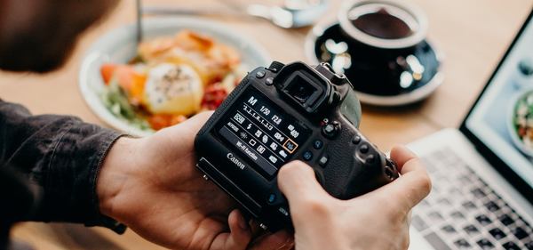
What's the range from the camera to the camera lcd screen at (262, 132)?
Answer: Estimated at 70.7 centimetres.
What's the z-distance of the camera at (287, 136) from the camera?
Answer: Looks like 70.1 centimetres.
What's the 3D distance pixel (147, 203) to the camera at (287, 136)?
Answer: Around 17.3 centimetres, point to point.
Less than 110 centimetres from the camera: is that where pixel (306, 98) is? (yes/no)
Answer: Yes.
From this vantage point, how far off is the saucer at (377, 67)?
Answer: Close to 90.9 centimetres.
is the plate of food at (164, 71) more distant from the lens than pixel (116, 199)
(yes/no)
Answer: Yes.
